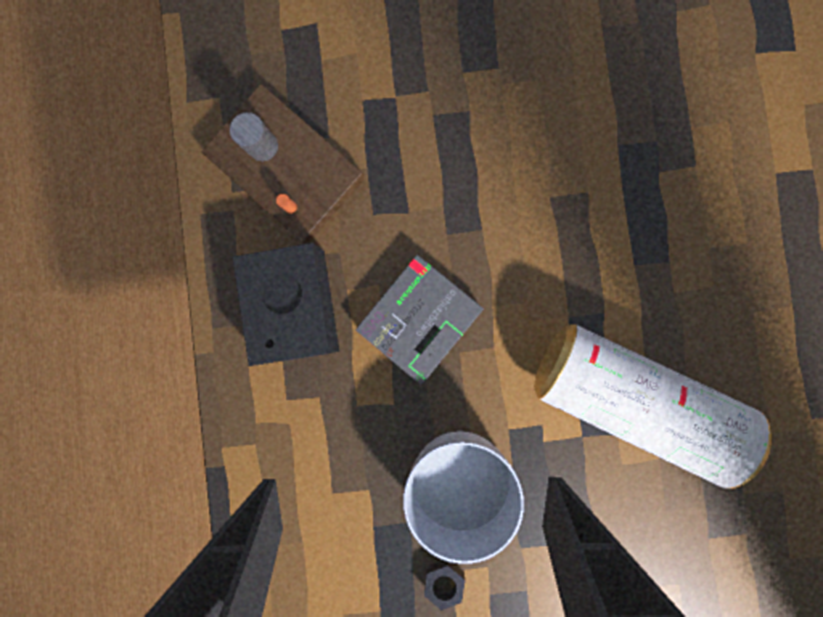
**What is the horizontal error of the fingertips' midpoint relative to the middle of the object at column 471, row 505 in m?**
0.064 meters.

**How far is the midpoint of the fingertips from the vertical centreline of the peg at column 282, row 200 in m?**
0.160 meters.

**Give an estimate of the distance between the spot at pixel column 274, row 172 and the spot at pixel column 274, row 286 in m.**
0.083 meters.

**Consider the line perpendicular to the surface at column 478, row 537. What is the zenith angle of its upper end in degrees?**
86°.

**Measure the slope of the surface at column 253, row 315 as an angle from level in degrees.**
0°.

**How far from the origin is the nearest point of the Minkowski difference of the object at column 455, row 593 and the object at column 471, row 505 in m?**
0.021 meters.

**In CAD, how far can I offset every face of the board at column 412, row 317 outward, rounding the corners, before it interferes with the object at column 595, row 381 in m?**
0.052 meters.

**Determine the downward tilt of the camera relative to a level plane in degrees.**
86°.

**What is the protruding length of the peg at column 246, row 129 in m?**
0.032 meters.

